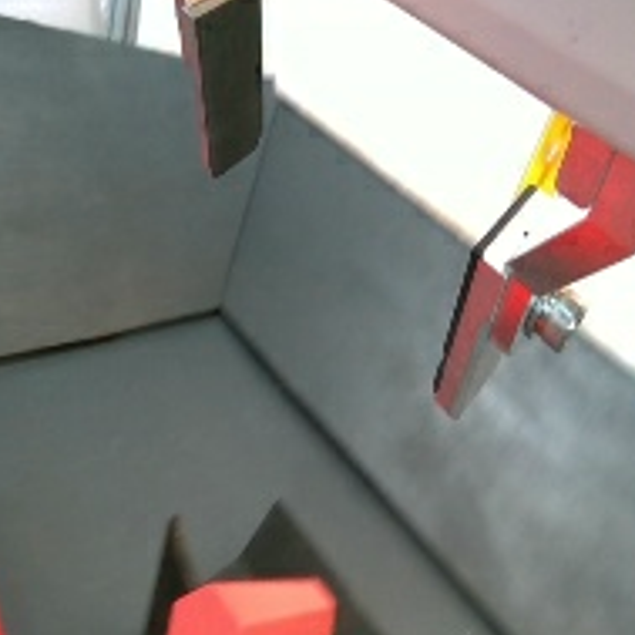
1. Which object has the greater depth, point (310, 314) or point (377, 495)?
Point (310, 314) is the farther one.
2. How far does point (267, 317) lie from the point of view of this shot?
Roughly 545mm.
3. What distance is there between point (475, 287) and point (377, 495)?
Close to 381mm.
4. Is it point (475, 287) or point (519, 532) that's closer to the camera?
Point (475, 287), by the look of it.
5. Judging from the image, how far is point (519, 532) from point (115, 515)?
Estimated: 310mm.
